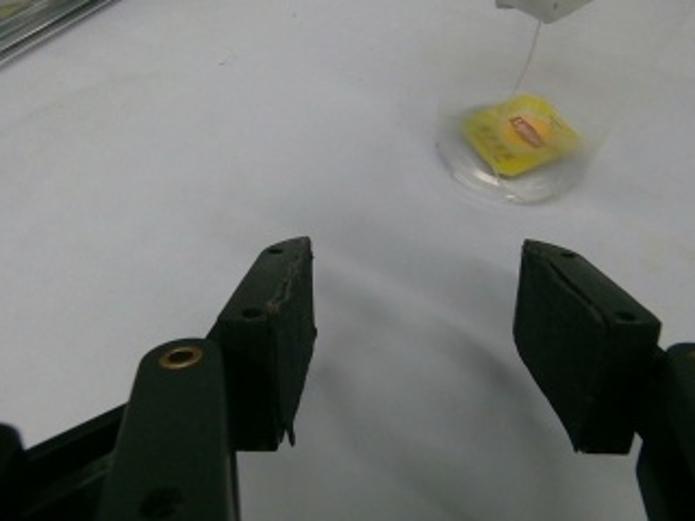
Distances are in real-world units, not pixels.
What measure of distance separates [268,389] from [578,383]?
1.87 inches

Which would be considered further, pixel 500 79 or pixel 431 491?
pixel 500 79

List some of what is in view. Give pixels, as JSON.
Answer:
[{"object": "thin white string", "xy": [526, 53]}]

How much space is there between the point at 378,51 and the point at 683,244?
5.01 inches

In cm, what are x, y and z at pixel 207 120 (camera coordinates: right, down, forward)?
(-4.8, -4.8, 16.5)

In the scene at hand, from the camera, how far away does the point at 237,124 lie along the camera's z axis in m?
0.163

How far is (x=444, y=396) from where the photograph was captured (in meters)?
0.107

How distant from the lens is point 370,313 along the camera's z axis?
120 mm

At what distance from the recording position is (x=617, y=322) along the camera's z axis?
0.207 ft

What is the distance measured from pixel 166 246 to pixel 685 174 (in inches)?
6.24

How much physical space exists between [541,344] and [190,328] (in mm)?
83

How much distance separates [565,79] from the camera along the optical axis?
0.170 m

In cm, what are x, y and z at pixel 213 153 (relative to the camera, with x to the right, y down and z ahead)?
(-4.3, -3.5, 15.6)

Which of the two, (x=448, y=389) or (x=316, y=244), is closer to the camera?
(x=448, y=389)

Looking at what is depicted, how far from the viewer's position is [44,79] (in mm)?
183

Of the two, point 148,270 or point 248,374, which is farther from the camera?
point 148,270

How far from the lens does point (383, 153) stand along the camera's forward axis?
0.152 m

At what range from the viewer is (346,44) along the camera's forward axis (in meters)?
0.188
